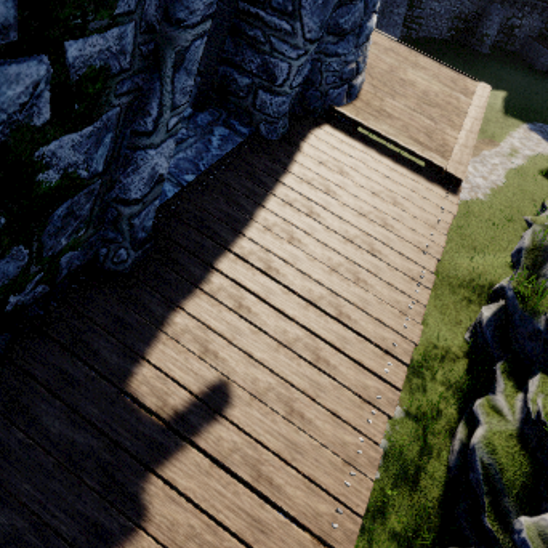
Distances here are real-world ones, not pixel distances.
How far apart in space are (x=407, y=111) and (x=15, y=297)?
7.61 metres

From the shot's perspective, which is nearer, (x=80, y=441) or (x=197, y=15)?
(x=197, y=15)

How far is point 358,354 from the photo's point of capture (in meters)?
5.06

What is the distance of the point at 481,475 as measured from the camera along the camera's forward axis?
10.1m

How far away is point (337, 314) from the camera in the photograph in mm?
5303

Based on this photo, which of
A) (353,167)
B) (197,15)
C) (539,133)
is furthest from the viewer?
(539,133)

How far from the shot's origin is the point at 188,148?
20.2ft

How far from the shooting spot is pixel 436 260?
259 inches

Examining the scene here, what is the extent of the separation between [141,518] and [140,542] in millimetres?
133

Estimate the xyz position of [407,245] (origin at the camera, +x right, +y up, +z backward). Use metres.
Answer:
(1.64, 0.39, -6.55)

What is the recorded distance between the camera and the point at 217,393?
166 inches

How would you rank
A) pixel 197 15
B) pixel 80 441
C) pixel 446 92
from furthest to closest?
pixel 446 92
pixel 80 441
pixel 197 15

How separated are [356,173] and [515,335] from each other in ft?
22.6

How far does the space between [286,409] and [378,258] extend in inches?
97.9

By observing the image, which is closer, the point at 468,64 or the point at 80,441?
the point at 80,441

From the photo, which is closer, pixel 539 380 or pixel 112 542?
pixel 112 542

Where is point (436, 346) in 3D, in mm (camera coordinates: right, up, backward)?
(4049, -1735, -13793)

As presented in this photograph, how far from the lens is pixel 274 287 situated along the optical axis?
5224mm

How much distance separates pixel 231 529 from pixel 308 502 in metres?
0.62

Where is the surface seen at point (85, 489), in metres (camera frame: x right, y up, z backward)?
(-1.22, -1.36, -3.42)

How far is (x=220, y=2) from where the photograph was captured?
18.9ft

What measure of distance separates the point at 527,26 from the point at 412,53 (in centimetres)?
3373

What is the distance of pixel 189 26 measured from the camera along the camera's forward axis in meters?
3.19
